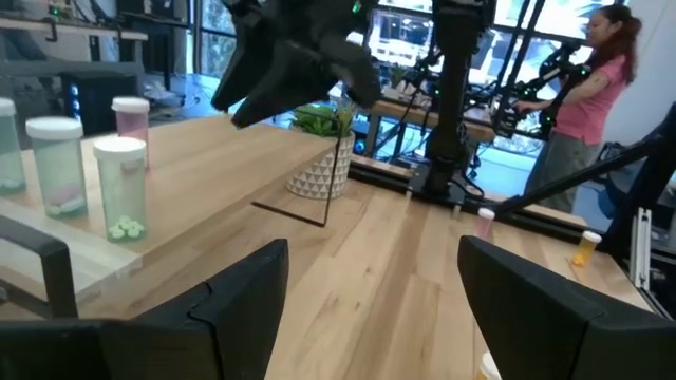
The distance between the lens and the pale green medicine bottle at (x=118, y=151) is 19.1 cm.
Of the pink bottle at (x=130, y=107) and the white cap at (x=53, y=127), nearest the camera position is the white cap.
